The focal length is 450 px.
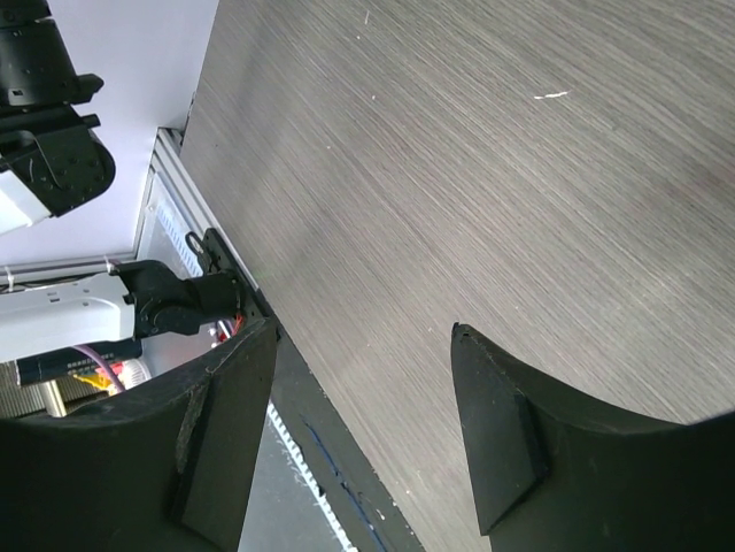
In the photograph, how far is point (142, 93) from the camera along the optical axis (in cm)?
65.4

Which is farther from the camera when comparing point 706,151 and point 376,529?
point 376,529

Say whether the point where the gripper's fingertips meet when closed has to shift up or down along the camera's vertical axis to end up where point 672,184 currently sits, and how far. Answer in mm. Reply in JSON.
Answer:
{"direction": "up", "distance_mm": 70}

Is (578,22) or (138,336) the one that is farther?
(138,336)

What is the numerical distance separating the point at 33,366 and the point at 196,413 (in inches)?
34.62

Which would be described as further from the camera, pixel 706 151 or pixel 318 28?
pixel 318 28

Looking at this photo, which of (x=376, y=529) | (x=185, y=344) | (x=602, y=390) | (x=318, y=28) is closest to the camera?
(x=602, y=390)

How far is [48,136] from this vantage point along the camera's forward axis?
33.2cm

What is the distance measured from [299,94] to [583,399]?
1.475ft

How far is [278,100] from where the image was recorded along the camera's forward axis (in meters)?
0.490

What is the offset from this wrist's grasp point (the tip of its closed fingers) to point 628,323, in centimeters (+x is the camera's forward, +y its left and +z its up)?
(13.1, -16.6, -1.2)

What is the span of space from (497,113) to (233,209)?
1.255 ft

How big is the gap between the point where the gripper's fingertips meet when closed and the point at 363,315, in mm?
299

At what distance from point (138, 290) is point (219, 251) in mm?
138

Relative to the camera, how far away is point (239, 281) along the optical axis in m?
0.588

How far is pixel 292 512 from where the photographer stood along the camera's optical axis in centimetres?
59.8

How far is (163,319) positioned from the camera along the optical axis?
501mm

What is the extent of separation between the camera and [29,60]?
313 millimetres

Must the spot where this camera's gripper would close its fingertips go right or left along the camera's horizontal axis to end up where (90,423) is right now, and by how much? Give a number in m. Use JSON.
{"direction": "left", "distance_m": 0.033}

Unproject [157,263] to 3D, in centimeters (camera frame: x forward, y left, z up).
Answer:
(53.0, 25.0, 1.4)

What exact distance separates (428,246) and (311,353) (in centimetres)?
21.4

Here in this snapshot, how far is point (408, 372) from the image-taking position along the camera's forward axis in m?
0.417

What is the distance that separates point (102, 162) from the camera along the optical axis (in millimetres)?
366

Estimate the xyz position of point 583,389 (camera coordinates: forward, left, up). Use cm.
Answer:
(30.6, -14.7, -7.8)

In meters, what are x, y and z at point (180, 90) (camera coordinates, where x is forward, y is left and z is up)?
(0.676, 0.285, 0.280)

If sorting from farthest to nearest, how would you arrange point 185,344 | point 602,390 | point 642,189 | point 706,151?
point 185,344, point 602,390, point 642,189, point 706,151

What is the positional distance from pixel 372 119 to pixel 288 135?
12.5cm
